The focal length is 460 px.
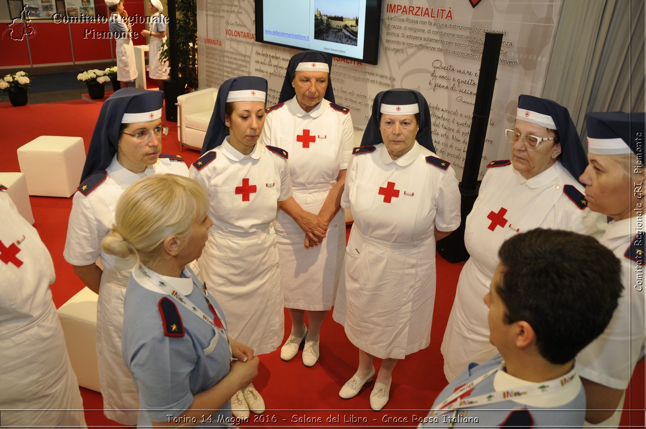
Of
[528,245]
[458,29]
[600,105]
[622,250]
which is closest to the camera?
[528,245]

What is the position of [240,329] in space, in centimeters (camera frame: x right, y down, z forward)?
(-45, 63, 254)

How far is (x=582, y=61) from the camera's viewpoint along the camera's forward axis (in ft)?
11.2

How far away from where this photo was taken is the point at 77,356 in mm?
2596

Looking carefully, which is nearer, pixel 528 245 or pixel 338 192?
pixel 528 245

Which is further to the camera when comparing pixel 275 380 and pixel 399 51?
pixel 399 51

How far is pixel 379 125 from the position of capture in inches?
97.0

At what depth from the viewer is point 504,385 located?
1062mm

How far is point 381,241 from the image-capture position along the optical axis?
2424mm

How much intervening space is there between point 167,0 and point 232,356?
7144 mm

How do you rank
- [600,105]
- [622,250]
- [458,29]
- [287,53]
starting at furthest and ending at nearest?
[287,53] → [458,29] → [600,105] → [622,250]

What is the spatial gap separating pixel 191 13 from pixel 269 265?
277 inches

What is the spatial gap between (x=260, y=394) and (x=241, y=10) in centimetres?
602

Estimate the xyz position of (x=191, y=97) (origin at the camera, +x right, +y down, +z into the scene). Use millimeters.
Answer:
(-1814, -1605, 6387)

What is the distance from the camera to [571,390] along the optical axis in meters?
1.03

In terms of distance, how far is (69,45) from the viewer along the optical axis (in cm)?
1098

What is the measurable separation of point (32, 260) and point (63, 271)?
227 centimetres

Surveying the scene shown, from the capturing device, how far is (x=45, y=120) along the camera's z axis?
24.9 feet

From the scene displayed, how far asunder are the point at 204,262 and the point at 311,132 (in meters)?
1.04

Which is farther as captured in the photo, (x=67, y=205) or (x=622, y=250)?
(x=67, y=205)

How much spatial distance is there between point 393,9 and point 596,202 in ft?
12.9

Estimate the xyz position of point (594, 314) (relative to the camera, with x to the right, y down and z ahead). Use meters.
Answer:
(0.55, 0.20, 0.94)

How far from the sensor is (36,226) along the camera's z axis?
4.50 m
